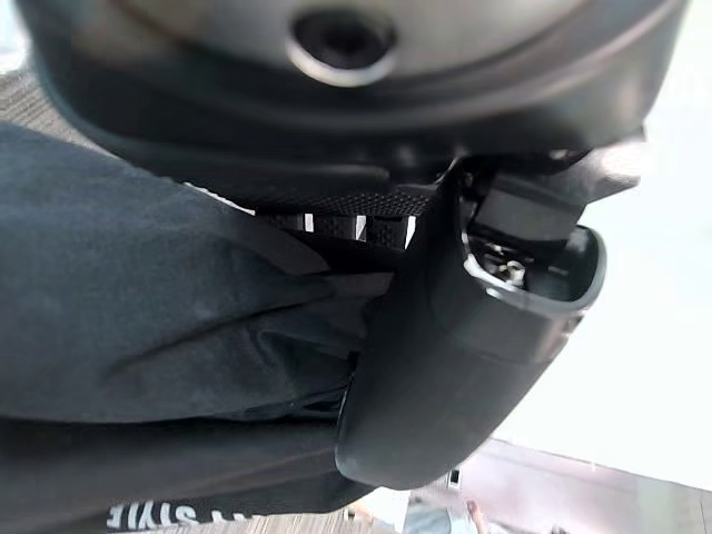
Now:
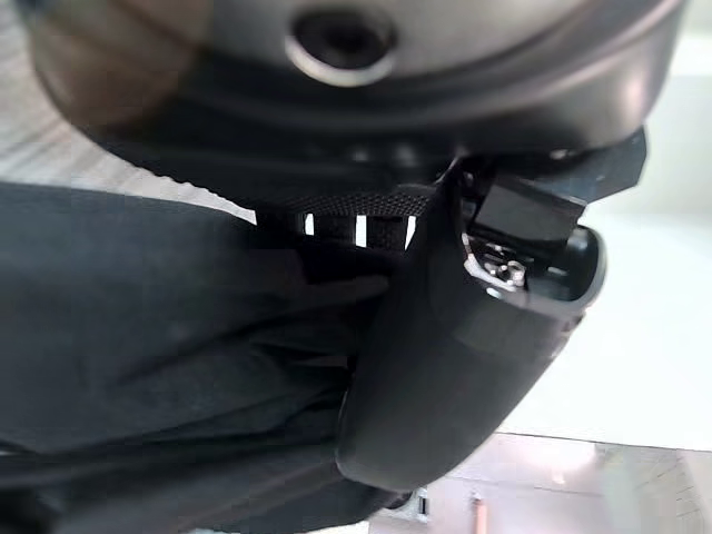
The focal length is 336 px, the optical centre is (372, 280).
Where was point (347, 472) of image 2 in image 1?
on the gripper
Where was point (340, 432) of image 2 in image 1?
on the gripper
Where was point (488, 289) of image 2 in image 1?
on the gripper
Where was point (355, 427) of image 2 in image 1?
on the gripper
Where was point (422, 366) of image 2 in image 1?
on the gripper
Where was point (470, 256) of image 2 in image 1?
on the gripper
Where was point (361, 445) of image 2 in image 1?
on the gripper
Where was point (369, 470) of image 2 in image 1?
on the gripper
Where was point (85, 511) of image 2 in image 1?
out of view
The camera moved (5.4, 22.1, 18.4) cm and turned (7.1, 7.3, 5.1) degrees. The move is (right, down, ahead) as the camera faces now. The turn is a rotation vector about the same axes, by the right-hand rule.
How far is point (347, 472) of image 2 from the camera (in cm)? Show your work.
In image 1: it moves with the camera, so can't triangulate
Estimated depth ≈ 8.4 cm
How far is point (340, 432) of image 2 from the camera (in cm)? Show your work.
In image 1: it moves with the camera, so can't triangulate
Estimated depth ≈ 8.4 cm
